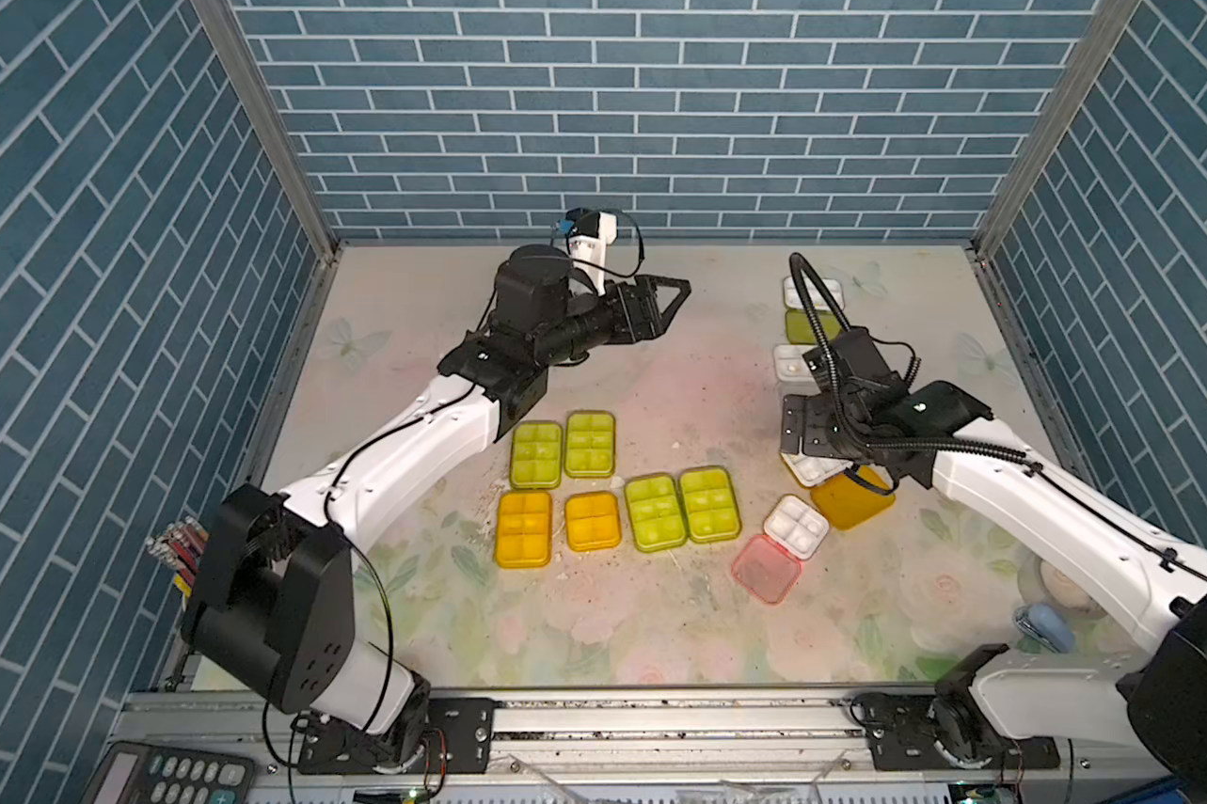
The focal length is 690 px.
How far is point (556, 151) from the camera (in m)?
1.120
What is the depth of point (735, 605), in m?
0.846
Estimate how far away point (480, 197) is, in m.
1.199
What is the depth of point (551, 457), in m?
0.958
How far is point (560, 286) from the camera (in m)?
0.630
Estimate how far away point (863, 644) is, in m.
0.821
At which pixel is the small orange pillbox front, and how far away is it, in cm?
(593, 522), 90.0 cm
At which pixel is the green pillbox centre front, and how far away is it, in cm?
(659, 517), 89.8 cm
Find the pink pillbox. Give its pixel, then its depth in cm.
(796, 529), 89.7 cm
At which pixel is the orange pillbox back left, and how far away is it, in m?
(524, 519), 0.902 m
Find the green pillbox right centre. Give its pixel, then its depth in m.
(708, 495), 0.920 m
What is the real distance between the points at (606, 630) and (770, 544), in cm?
23.1
